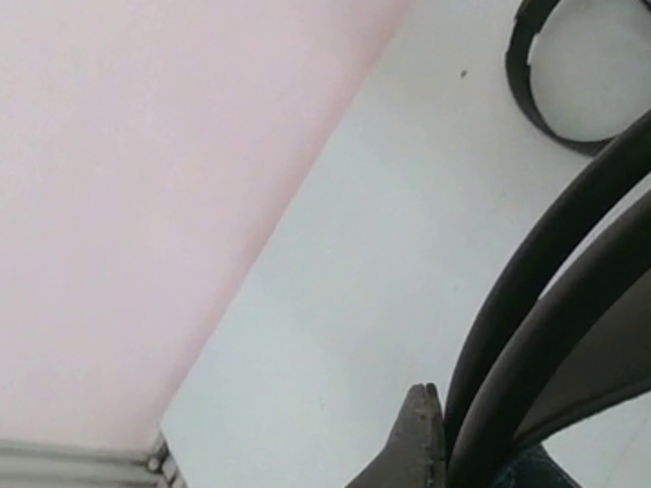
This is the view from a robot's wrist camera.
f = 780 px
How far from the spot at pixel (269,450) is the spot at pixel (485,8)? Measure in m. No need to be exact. 0.39
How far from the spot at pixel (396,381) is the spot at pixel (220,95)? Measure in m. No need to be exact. 0.27
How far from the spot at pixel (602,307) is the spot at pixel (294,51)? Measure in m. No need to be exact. 0.60
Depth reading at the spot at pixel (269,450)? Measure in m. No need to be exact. 0.65
